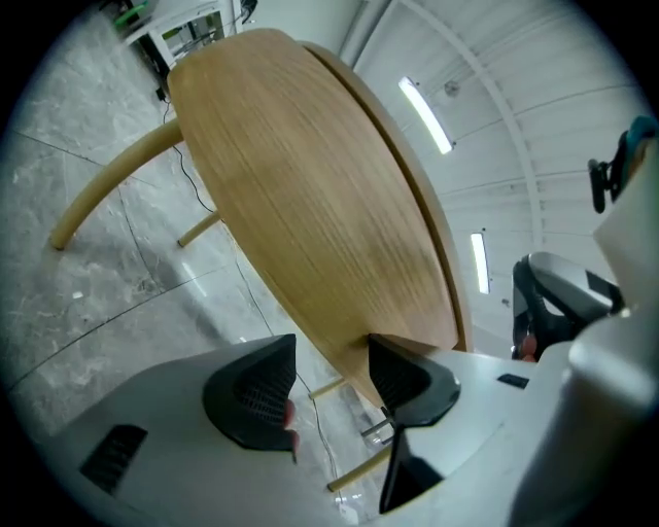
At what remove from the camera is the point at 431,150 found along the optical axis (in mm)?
1975

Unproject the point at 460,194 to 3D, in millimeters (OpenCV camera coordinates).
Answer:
(2087, -1104, 2005)

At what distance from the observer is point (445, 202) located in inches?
93.52

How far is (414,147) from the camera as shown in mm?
2212

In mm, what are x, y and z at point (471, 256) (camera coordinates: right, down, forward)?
(2683, -86, 2444)

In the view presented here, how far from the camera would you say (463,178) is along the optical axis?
180.4 cm

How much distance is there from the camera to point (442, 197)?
236.8cm

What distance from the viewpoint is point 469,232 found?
224.4 centimetres

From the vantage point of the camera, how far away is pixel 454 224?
245.5 cm

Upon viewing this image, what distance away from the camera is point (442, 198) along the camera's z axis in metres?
2.38

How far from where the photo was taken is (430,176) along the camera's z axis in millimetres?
2317
